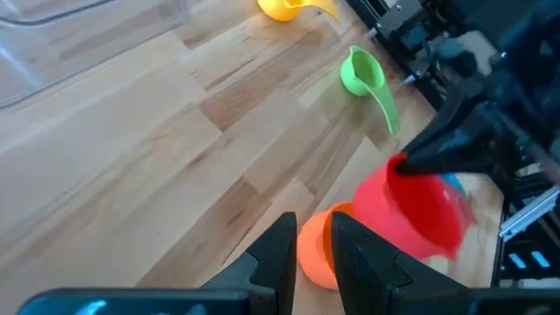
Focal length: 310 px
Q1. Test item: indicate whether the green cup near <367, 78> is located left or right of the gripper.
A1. Right

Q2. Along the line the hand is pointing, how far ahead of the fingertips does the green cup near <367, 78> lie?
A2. Around 38.2 centimetres

